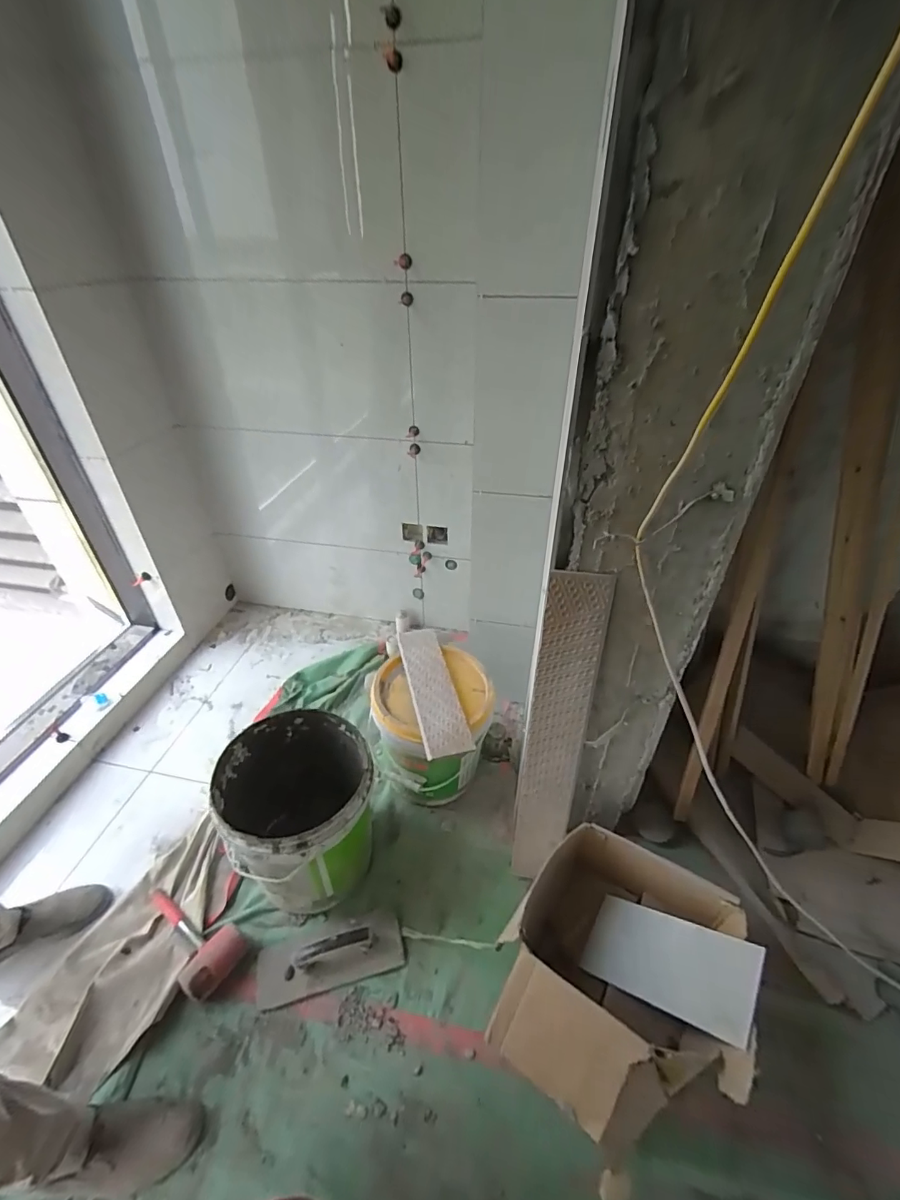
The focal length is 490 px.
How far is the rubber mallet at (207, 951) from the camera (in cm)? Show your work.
Edge pixels: (152, 892), (236, 968)
True size: about 24.4 cm
Apparent size = sqrt((236 - 152)^2 + (968 - 892)^2) = 113 px
Depth = focal length * true size / apparent size = 490 * 24.4 / 113 = 105.8 cm
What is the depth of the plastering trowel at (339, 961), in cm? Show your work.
Edge pixels: (255, 981), (402, 932)
True size: about 32.1 cm
Apparent size = sqrt((402 - 255)^2 + (981 - 932)^2) = 155 px
Depth = focal length * true size / apparent size = 490 * 32.1 / 155 = 101.5 cm
